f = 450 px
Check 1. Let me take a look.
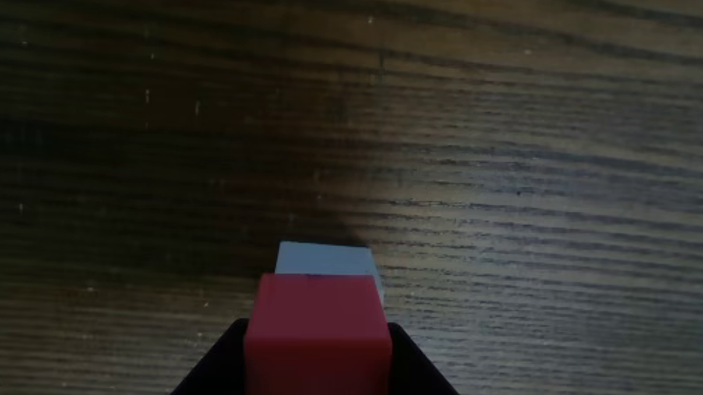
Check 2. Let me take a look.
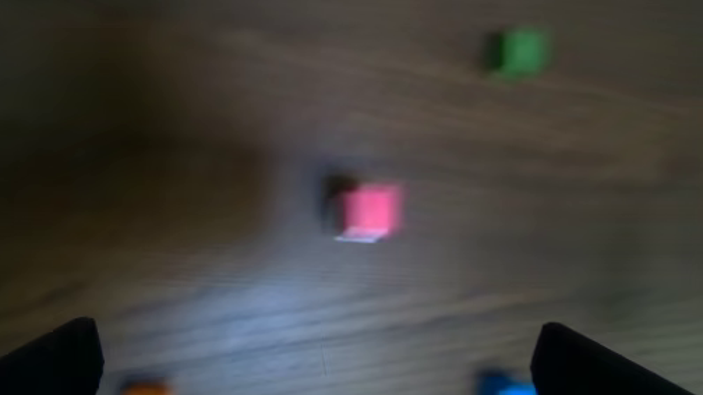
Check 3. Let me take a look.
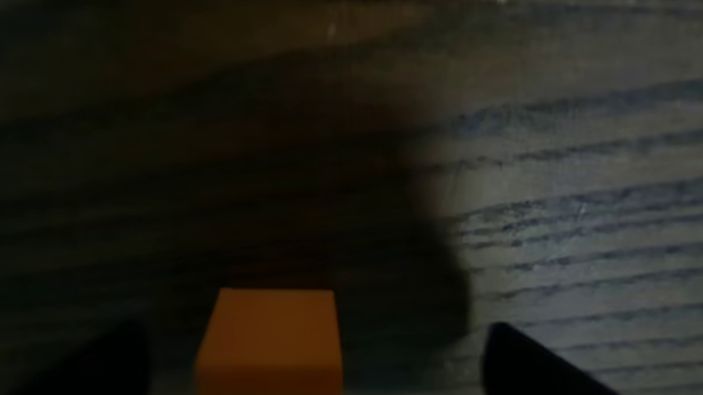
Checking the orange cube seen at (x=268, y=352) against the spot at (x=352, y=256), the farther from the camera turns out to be the spot at (x=352, y=256).
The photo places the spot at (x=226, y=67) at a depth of 0.085 m.
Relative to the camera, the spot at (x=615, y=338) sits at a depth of 0.113 m.
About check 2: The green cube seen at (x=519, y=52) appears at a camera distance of 0.322 m.
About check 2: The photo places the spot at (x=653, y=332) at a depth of 0.378 m.
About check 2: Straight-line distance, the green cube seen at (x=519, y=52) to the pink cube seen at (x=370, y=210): 0.162 m.
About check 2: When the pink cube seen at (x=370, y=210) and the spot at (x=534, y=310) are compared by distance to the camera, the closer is the pink cube seen at (x=370, y=210).
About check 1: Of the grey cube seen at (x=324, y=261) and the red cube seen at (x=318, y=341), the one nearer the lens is the red cube.
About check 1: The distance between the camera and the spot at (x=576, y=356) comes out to 0.149 m.
